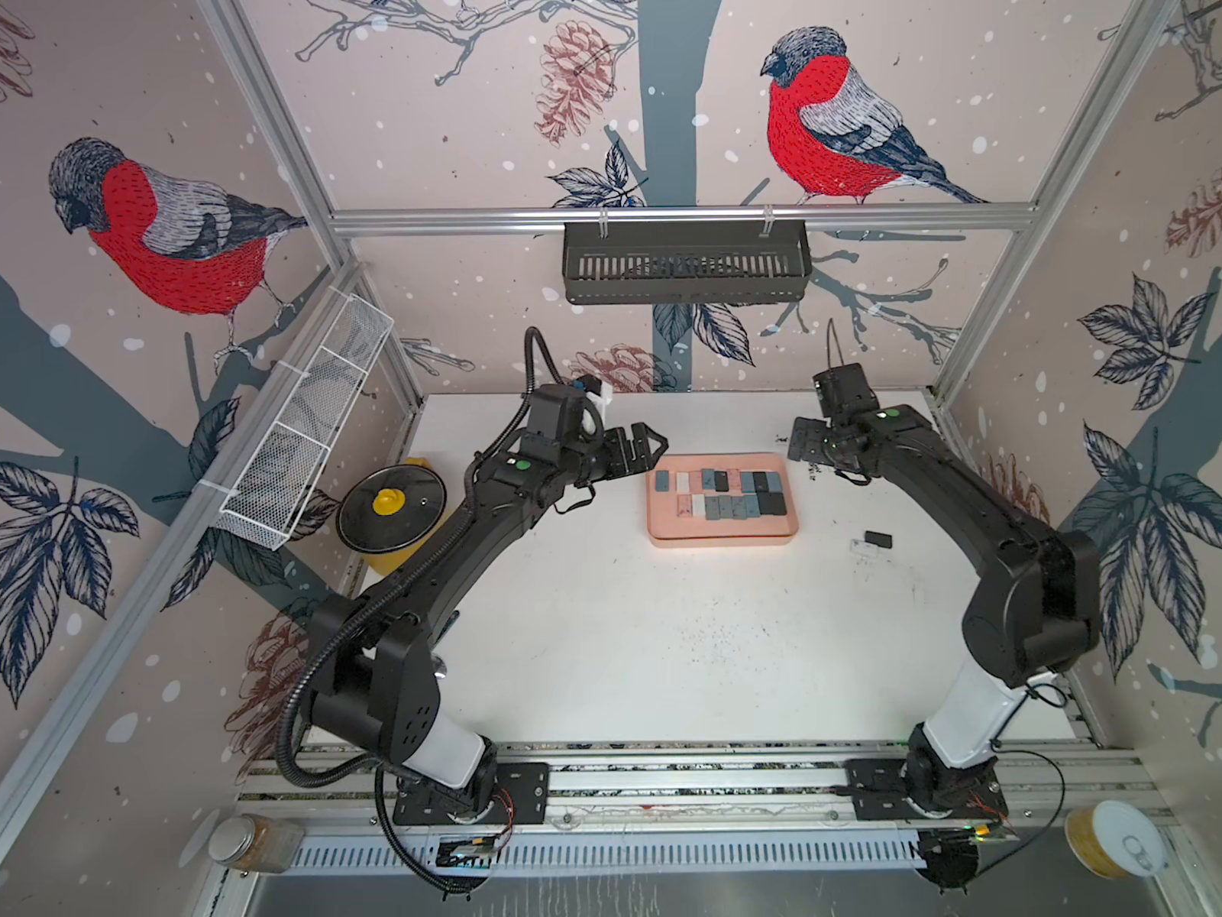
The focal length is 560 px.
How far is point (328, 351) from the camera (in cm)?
85.1
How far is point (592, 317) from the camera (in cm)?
113.0
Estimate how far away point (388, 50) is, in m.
0.779
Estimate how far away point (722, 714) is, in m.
0.823
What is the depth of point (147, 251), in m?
0.637
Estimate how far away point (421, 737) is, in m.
0.472
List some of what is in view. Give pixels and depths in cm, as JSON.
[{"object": "black hanging wire basket", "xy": [622, 267], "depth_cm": 107.8}, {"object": "yellow tape roll", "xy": [1110, 839], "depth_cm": 67.0}, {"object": "yellow electric cooking pot", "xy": [385, 510], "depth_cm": 88.2}, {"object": "white wire mesh shelf", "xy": [269, 497], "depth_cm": 80.1}, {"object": "glass jar", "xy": [263, 842], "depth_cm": 65.4}]
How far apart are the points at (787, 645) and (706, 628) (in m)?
0.131
